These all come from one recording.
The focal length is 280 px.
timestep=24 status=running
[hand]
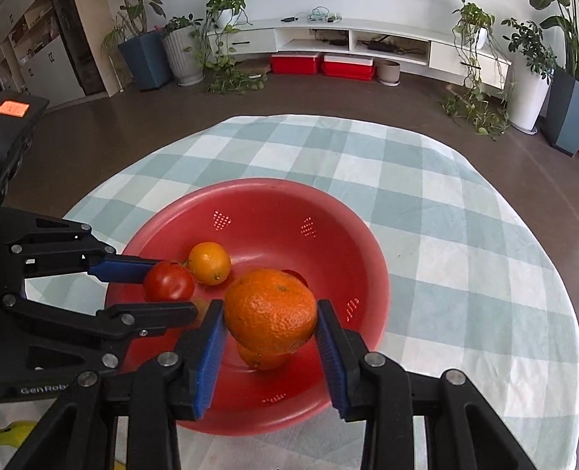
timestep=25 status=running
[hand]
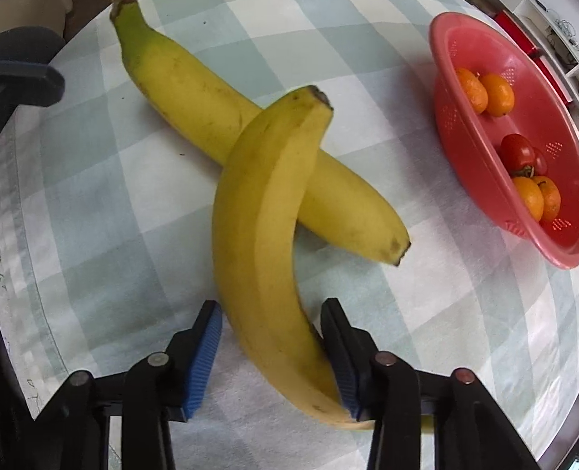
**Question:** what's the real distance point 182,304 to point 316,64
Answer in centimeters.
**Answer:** roughly 16.3 cm

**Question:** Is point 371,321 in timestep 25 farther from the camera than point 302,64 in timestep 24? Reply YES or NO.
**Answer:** NO

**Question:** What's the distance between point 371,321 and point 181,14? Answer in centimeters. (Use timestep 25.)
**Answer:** roughly 24.7 cm

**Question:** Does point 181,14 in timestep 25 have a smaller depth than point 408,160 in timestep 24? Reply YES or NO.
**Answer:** YES

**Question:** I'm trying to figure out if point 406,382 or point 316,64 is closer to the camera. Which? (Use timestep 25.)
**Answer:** point 406,382

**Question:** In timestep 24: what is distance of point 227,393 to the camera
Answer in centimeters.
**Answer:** roughly 15.4 cm

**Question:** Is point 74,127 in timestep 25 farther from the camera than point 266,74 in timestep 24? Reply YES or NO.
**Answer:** NO

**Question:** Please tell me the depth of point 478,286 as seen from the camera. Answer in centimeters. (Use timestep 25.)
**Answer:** roughly 14.5 cm

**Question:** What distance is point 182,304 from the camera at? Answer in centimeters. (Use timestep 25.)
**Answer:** roughly 12.1 cm

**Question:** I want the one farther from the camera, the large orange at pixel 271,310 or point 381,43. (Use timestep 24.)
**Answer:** point 381,43

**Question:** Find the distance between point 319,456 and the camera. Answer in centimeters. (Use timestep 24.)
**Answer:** roughly 14.3 cm

